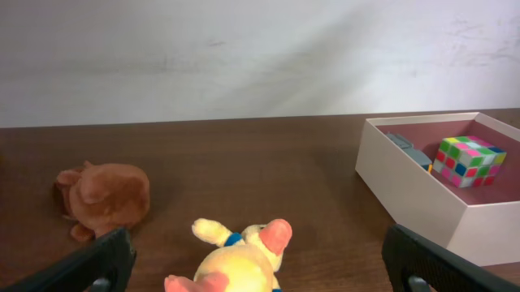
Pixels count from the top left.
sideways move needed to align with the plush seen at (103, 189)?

Left: 173mm.

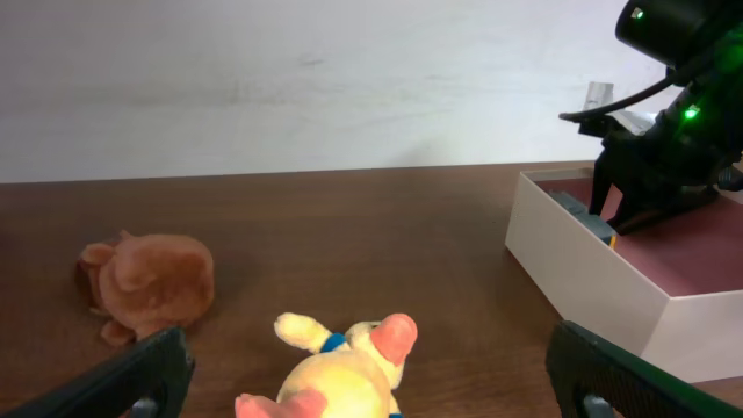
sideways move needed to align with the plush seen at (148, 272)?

Left: 173mm.

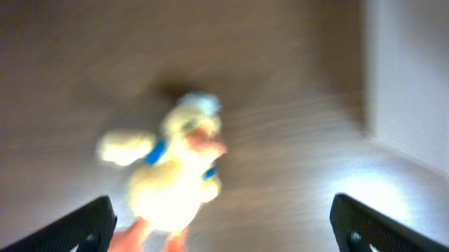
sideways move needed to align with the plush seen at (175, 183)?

Left: 40mm.

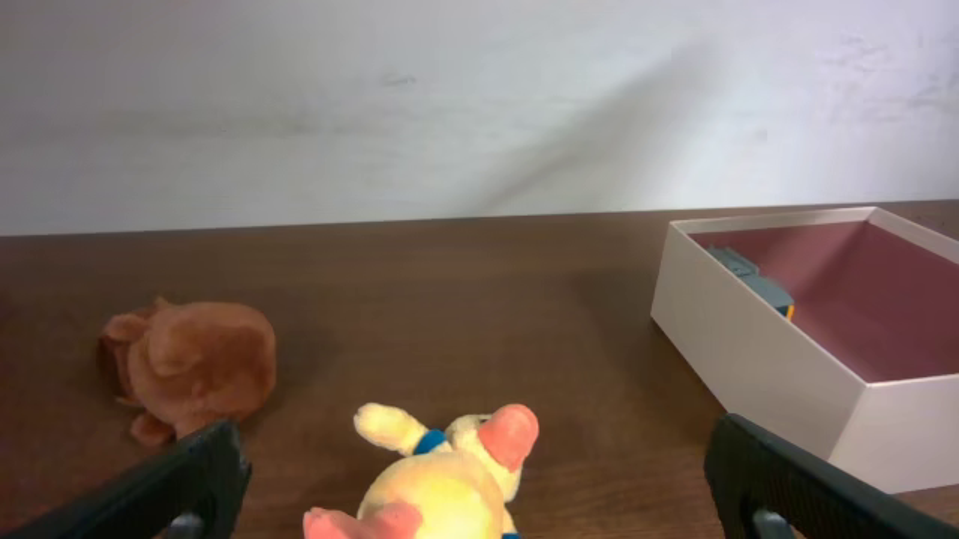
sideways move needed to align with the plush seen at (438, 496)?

Left: 17mm.

